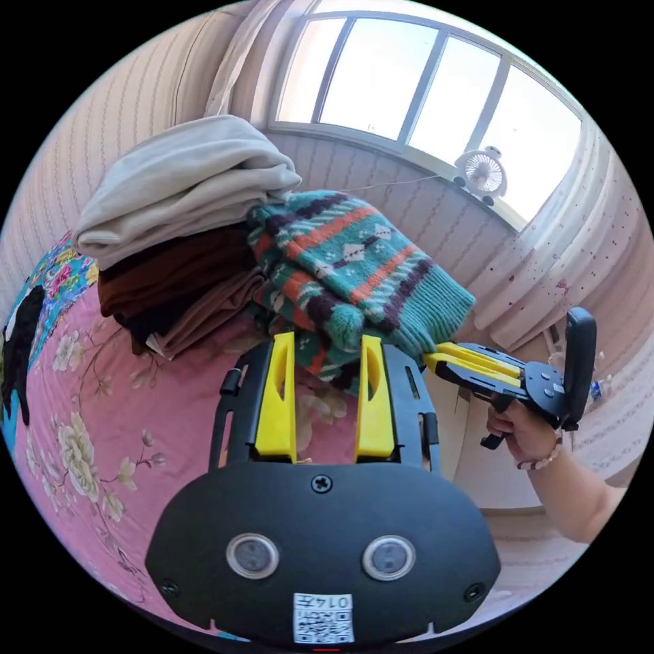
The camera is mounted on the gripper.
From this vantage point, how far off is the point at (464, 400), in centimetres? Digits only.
97.6
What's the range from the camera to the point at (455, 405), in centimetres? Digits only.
94.8
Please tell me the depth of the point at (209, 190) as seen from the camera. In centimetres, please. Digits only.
12.2
